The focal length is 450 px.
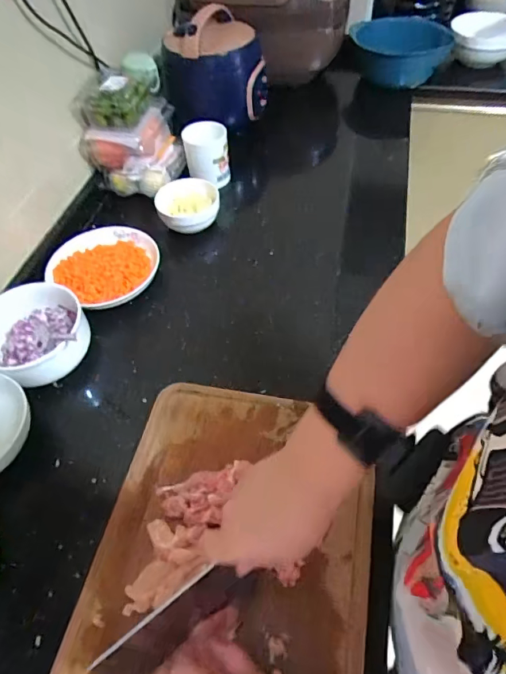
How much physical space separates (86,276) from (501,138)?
1.310m

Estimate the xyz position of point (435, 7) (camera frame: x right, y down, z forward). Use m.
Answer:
(0.495, -0.896, 1.210)

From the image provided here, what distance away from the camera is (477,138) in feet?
4.430

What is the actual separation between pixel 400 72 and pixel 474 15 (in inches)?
12.63

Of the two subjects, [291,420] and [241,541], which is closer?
[241,541]

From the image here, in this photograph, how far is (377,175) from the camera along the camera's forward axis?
1.526 meters

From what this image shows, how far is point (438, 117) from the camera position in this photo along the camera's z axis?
124.7cm

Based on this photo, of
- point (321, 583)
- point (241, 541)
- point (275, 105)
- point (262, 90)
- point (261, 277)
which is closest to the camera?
point (241, 541)

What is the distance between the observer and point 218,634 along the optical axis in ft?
1.359

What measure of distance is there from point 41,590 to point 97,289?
0.421 metres

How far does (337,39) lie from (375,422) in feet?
3.622

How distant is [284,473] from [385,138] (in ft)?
4.182

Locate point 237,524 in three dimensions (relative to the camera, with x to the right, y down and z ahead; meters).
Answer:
(-0.013, 0.155, 0.370)

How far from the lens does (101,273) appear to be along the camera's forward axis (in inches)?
28.40

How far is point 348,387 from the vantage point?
0.334 meters

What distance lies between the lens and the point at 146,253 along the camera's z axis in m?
0.774

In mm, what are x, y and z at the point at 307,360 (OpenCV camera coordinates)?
(83, 36, 681)

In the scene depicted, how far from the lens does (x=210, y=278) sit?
0.753m

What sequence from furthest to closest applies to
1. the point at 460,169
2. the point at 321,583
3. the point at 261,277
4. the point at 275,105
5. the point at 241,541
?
the point at 460,169
the point at 275,105
the point at 261,277
the point at 321,583
the point at 241,541

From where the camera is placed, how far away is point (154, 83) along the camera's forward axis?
884 millimetres

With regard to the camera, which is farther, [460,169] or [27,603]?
[460,169]

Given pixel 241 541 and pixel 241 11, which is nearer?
pixel 241 541

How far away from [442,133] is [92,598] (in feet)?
4.710
